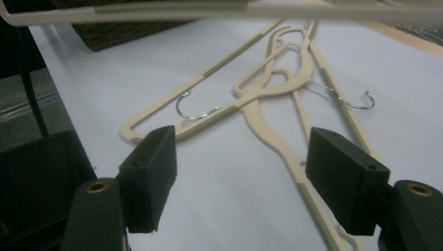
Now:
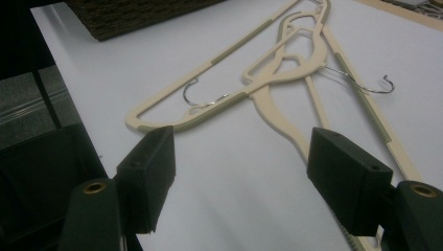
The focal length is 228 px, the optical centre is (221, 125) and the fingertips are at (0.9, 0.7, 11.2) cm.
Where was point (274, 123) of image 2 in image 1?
[263, 137]
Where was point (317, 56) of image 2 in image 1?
[304, 71]
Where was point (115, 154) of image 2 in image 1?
[109, 165]
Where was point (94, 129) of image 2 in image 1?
[88, 139]
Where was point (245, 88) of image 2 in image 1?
[235, 101]
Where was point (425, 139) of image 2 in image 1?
[401, 152]
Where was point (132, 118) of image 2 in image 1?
[126, 130]
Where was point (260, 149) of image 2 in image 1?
[249, 161]
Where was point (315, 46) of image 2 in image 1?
[302, 61]
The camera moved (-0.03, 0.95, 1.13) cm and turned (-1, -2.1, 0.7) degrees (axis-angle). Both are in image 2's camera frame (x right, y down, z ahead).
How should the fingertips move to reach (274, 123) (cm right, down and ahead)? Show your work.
Same point in image 1: (263, 137)
Lens distortion: small, but the parallax is too slight for a reliable depth
Depth ≈ 23.5 cm
Right of the camera = (x − centre x) × depth ÷ focal length = (274 − 221) × 23.5 ÷ 228 = 5.5 cm
Down from the camera = (y − centre y) × depth ÷ focal length = (123 − 125) × 23.5 ÷ 228 = -0.2 cm
Offset = (right, down, depth) − fingertips = (5.5, -0.2, 23.5) − (0.9, 0.7, 11.2) = (4.6, -0.9, 12.3) cm
Between the fingers? no
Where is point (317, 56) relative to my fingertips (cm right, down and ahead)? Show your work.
Same point in image 1: (304, 71)
Lens distortion: small
With the camera's turn undone = (304, 71) rotated by (1, 2.1, -0.7) degrees = (313, 65)
Parallax in y = 65 − 56 = 9 px, too small to triangulate
Depth ≈ 29.8 cm
Right of the camera = (x − centre x) × depth ÷ focal length = (317 − 221) × 29.8 ÷ 228 = 12.5 cm
Down from the camera = (y − centre y) × depth ÷ focal length = (56 − 125) × 29.8 ÷ 228 = -9.0 cm
Offset = (right, down, depth) − fingertips = (12.5, -9.0, 29.8) − (0.9, 0.7, 11.2) = (11.6, -9.7, 18.6) cm
Between the fingers? no
